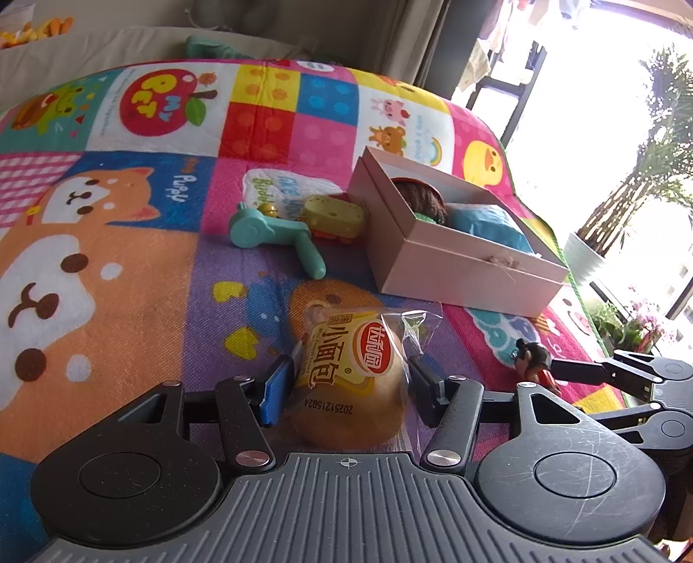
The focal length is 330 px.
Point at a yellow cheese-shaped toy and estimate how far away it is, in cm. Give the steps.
Location: (334, 215)
Edge pixels: (302, 212), (365, 223)
Size in the image = sqrt((365 - 302)**2 + (223 - 212)**2) = 64 px
Actual size ~ 5.8 cm
Distance = focal length * actual size / size in the image = 330 * 5.8 / 64 = 29.9 cm
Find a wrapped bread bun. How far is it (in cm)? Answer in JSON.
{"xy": [347, 403], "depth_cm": 11.2}
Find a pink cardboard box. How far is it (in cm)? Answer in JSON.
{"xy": [455, 264], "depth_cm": 24.7}
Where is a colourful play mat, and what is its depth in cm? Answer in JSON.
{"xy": [108, 269], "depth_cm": 17.6}
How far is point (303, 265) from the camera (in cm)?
24.2
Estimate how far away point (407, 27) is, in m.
0.677
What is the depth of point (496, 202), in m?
0.404
